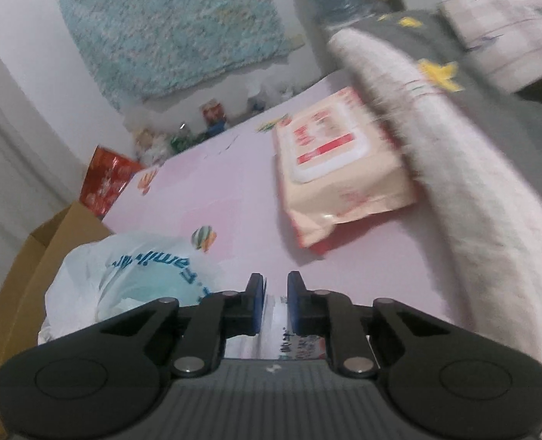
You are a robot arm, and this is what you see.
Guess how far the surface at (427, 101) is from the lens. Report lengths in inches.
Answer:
8.7
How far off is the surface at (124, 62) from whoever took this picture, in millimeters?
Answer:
1438
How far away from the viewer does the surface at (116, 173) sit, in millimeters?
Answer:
1452
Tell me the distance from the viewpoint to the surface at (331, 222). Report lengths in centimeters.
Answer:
25.3
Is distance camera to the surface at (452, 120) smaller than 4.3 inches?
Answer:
nope
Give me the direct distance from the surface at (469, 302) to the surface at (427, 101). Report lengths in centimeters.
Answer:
17.9
